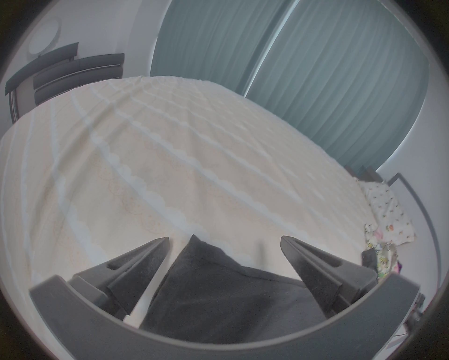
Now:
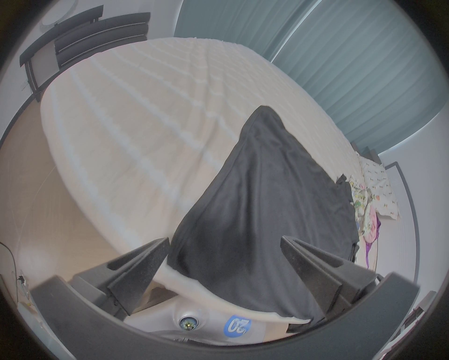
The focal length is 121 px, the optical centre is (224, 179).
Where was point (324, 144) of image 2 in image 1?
[330, 207]
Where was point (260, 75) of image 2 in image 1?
[215, 111]
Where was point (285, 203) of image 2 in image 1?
out of view
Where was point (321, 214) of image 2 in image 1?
out of view
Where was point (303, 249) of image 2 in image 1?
on the gripper
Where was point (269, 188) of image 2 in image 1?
out of view
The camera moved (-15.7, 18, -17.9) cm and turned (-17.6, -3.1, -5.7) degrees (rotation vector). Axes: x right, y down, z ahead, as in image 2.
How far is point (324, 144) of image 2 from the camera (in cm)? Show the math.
Same point in image 1: (330, 207)
Lens distortion: too large to triangulate
Depth by eye ≈ 43.1 cm
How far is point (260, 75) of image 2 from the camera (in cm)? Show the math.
Same point in image 1: (215, 111)
Lens distortion: too large to triangulate
Depth by eye ≈ 45.1 cm
